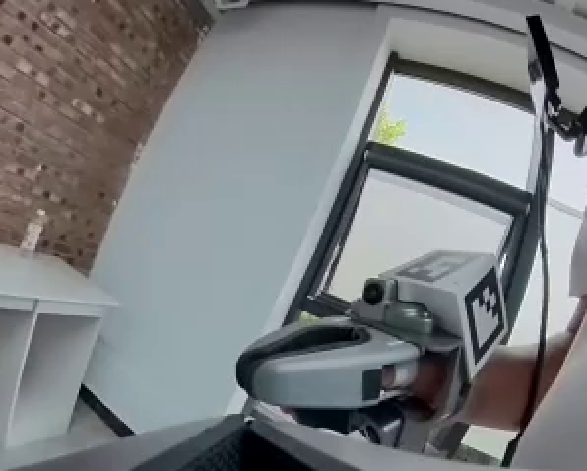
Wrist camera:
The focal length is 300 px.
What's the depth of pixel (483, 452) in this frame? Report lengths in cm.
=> 124 centimeters
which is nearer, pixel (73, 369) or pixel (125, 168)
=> pixel (73, 369)
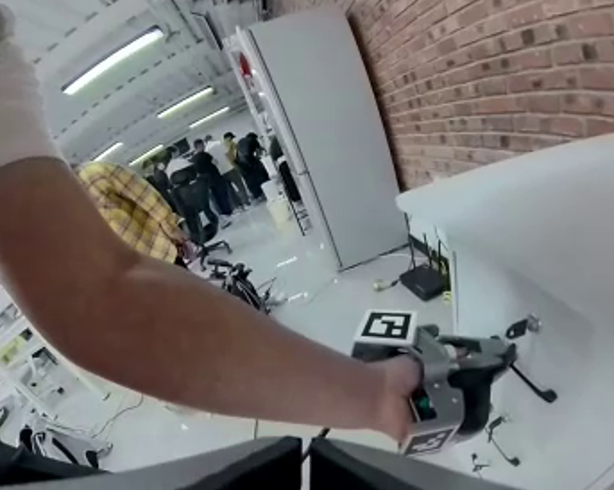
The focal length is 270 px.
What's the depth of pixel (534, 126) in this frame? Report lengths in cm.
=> 64 centimeters
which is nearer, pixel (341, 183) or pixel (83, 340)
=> pixel (83, 340)
